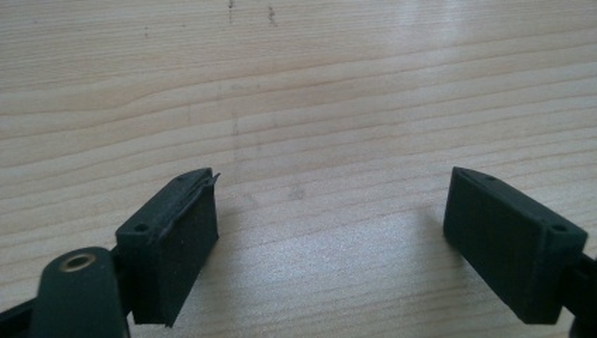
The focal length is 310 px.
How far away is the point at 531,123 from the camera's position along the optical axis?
127 mm

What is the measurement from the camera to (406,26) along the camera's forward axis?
0.508 feet

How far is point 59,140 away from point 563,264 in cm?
17.0

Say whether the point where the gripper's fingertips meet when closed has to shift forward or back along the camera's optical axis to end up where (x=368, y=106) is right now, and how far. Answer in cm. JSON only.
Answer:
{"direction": "forward", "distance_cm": 1.9}

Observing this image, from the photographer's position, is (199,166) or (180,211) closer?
(180,211)

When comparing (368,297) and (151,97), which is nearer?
(368,297)

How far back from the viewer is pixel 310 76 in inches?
5.52

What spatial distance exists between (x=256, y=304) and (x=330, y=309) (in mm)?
24

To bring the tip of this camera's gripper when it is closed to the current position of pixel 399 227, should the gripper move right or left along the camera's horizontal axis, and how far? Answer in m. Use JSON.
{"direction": "right", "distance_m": 0.026}

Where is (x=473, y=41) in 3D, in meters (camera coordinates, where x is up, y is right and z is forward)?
(0.063, 0.086, 0.149)

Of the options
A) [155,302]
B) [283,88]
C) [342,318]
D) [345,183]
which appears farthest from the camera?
[283,88]

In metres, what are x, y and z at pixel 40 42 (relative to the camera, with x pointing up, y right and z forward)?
(0.063, -0.130, 0.152)

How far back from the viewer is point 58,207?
11.3 centimetres

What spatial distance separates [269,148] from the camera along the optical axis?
124 millimetres

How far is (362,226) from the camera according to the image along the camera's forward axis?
110mm

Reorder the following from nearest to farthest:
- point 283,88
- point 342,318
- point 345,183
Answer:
point 342,318, point 345,183, point 283,88

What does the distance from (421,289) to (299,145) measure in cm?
6.8

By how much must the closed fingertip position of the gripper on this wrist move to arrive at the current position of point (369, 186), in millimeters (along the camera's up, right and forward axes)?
(1, 17, 3)

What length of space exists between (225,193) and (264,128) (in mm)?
32

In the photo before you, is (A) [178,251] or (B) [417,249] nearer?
(A) [178,251]

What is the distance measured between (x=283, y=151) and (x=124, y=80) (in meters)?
0.084

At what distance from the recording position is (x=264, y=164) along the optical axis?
4.75 inches

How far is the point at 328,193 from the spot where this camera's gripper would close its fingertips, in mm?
3

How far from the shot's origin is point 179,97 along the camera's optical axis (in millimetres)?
136

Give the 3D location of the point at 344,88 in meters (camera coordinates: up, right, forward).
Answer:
(0.036, 0.020, 0.137)

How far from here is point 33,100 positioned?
0.446 ft

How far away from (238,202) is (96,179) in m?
0.057
